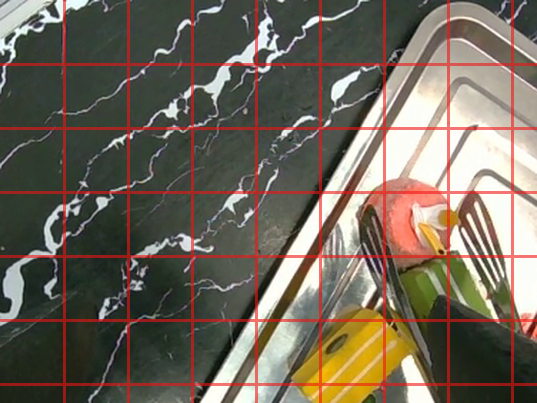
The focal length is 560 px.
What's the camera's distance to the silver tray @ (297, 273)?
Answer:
That's 0.342 m.
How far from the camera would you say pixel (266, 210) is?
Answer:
About 0.347 m.
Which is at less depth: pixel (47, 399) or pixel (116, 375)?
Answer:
Pixel (47, 399), by the look of it.
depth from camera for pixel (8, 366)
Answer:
I'd estimate 0.098 m.
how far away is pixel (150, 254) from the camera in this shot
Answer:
Pixel (150, 254) sits about 0.334 m away.
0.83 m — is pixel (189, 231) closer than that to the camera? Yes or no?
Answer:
yes
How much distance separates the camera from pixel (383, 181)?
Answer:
Close to 0.360 m.
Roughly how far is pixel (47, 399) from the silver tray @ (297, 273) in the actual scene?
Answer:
It's about 0.236 m.
